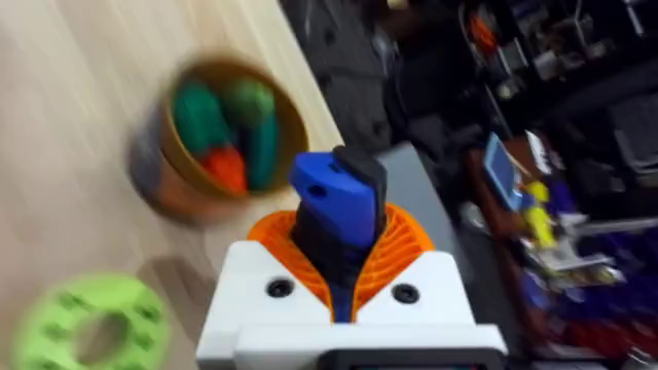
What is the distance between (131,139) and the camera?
307 mm

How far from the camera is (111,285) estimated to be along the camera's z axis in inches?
10.34

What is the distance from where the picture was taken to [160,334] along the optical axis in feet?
0.926

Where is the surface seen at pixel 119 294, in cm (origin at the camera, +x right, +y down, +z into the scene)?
(-15.0, 8.1, 26.4)

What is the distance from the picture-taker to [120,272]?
0.278 m

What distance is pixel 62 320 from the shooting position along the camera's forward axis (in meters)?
0.234

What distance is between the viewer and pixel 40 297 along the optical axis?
0.238 m

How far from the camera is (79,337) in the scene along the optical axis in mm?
253

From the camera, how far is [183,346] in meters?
0.302

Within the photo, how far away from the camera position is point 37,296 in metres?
0.238
